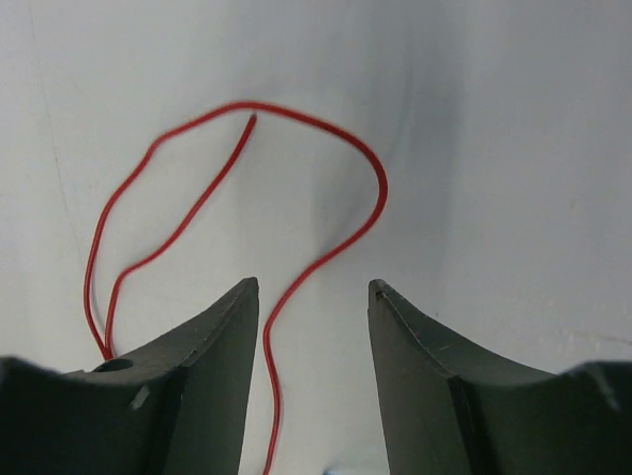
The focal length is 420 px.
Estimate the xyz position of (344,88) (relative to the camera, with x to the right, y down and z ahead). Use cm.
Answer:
(1.2, -6.3, 17.8)

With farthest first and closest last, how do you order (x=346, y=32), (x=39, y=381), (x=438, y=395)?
1. (x=346, y=32)
2. (x=438, y=395)
3. (x=39, y=381)

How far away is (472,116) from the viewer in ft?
0.532

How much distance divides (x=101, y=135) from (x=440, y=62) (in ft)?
0.596

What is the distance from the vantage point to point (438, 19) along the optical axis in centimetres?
15.9

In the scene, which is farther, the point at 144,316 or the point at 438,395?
the point at 144,316

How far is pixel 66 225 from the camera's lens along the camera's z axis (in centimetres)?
25.7

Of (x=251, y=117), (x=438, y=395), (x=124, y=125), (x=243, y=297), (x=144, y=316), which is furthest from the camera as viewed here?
(x=144, y=316)

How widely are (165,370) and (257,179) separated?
14.1cm

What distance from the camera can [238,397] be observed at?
110mm

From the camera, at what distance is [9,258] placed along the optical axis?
285 mm

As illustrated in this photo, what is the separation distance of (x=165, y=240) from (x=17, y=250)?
0.421 ft

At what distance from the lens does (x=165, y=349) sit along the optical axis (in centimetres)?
8.5

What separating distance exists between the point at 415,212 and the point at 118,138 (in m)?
0.164

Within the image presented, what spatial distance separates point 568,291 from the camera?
163 mm

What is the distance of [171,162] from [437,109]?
0.440 feet

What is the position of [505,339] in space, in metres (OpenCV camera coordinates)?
(0.080, 0.043, 0.176)

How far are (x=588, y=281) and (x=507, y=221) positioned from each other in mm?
38

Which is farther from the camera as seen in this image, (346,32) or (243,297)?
(346,32)

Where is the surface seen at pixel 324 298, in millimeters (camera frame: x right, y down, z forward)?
(4, 30, 203)

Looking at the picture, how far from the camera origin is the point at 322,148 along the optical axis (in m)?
0.187

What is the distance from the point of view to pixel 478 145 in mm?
164

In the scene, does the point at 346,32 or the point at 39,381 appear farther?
the point at 346,32
